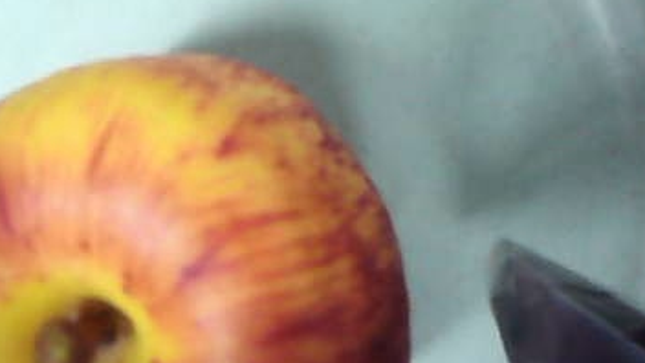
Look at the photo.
Query: Suppose a fan blew on the apple from the side that faces the centre of the picture. Which way would it get pushed, left or right?
Result: left
Query: A crop window starts centred on the image; to bring it closer to the apple, should it slide left or right?
Result: left
